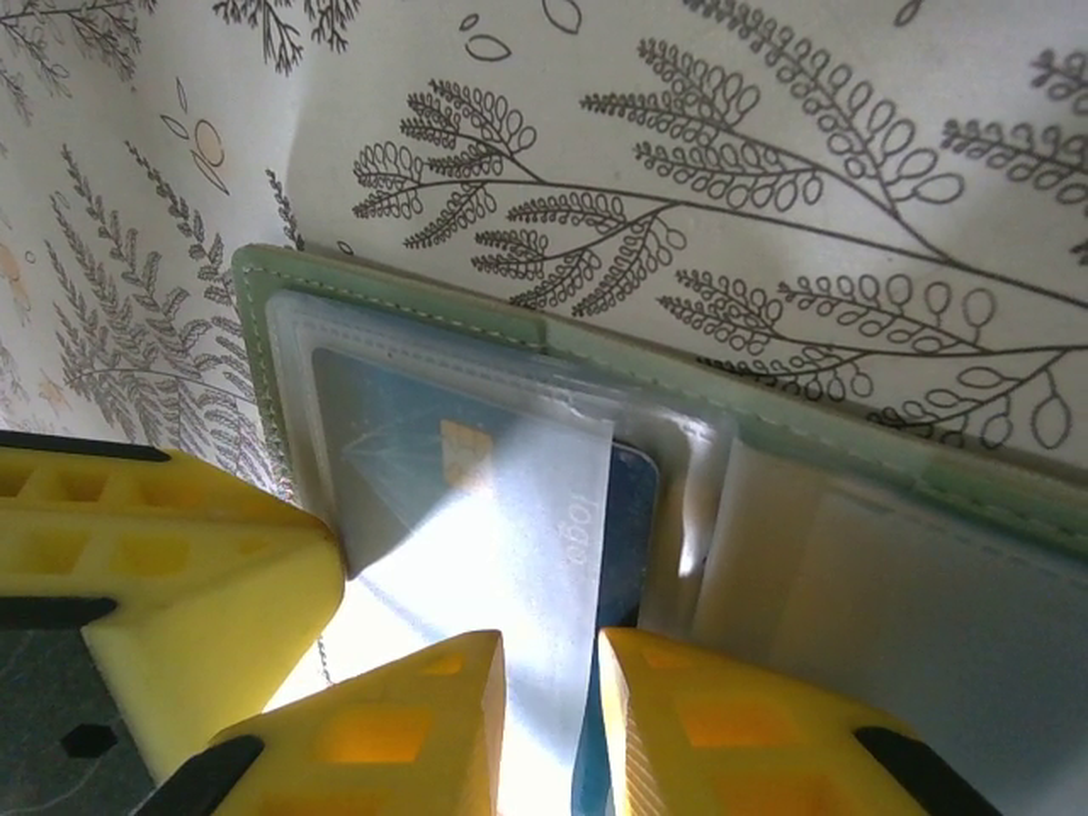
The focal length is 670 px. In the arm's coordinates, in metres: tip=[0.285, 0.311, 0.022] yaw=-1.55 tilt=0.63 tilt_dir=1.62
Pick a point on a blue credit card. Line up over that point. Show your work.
Blue credit card: at (633, 510)
Going straight down, the gripper lands at: (570, 645)
Offset right in the picture ≈ 0.010 m
Offset up in the picture ≈ 0.027 m
Picture right, in the arm's axes = (cos(yaw), sin(yaw)) = (cos(-1.55), sin(-1.55)) = (0.021, -1.000)
Picture up, in the arm's axes = (-sin(yaw), cos(yaw)) = (1.000, 0.021)
Move = offset right · picture right + offset up · picture up = 0.010 · (0.021, -1.000) + 0.027 · (1.000, 0.021) = (0.027, -0.009) m
New position = tip + move = (0.285, 0.311) + (0.027, -0.009) = (0.312, 0.302) m
Distance to move = √(0.027² + (-0.009)²) = 0.028 m
Lined up already (within 0.02 m)? 0.028 ≥ 0.02, so no
